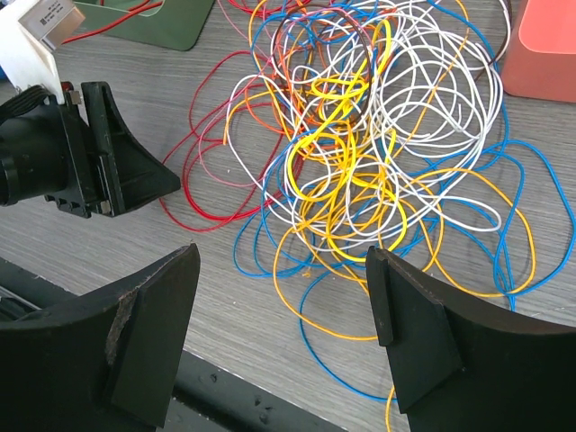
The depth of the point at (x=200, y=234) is 0.340 m.
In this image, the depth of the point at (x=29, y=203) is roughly 0.426 m.
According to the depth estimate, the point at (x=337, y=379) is 0.276 m from the camera.
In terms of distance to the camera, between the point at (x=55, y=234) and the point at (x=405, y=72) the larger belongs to the point at (x=55, y=234).
